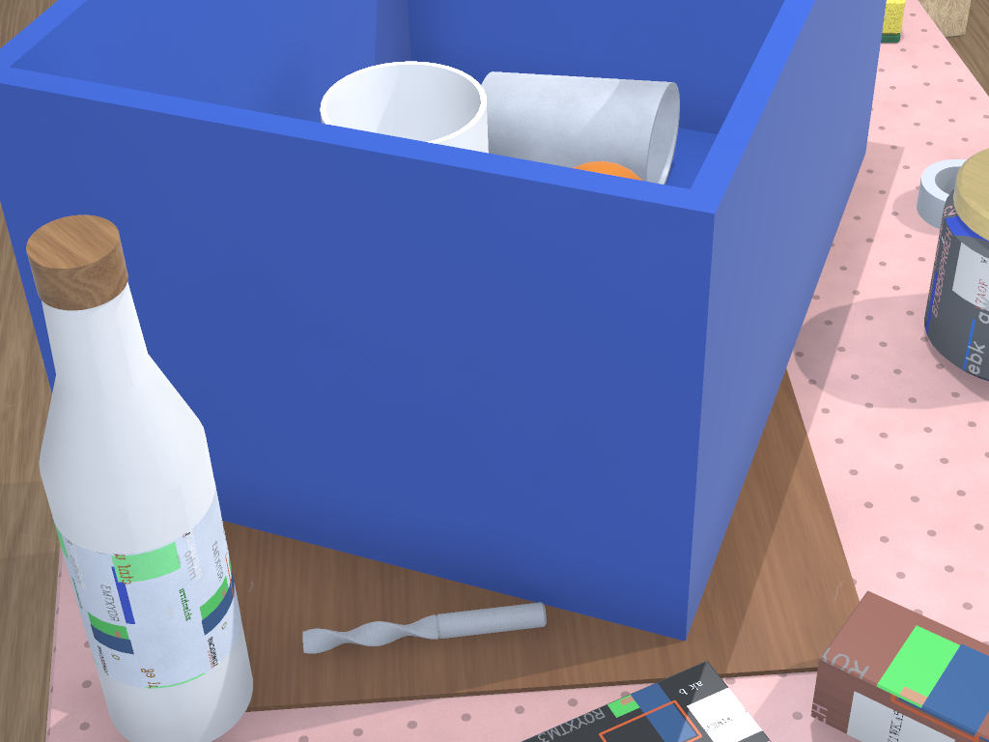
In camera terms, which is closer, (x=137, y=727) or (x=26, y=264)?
(x=137, y=727)

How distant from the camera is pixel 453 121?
2.945ft

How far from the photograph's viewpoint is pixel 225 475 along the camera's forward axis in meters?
0.741

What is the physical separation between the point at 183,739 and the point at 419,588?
0.125 m

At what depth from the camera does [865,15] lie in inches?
33.15

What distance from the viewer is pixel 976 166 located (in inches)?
31.55

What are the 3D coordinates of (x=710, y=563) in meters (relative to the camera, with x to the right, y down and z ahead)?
(0.095, 0.084, 0.721)

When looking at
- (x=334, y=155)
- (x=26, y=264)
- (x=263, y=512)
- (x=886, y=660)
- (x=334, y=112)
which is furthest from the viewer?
(x=334, y=112)

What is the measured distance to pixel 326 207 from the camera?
24.32 inches

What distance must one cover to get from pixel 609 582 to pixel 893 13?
1.772 ft

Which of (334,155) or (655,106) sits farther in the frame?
(655,106)

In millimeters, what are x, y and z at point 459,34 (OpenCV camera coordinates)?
(-22, -208, 1018)

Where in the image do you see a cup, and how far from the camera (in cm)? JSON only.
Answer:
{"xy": [583, 121], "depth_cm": 91.0}

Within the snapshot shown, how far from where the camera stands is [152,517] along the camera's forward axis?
0.581 m

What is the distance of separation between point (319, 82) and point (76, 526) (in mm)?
404

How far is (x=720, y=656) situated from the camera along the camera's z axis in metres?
0.692

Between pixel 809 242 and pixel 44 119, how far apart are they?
37.7 centimetres

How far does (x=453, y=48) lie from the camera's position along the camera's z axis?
3.369 feet
